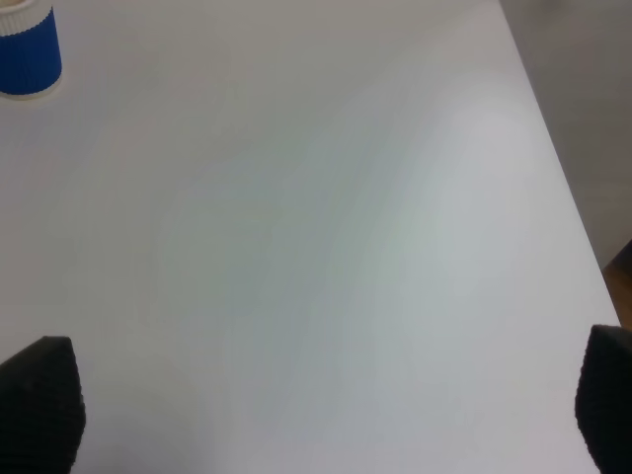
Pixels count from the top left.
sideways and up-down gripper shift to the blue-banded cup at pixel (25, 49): left by 7.3 inches and up by 1.6 inches
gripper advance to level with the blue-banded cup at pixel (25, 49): 11.6 inches
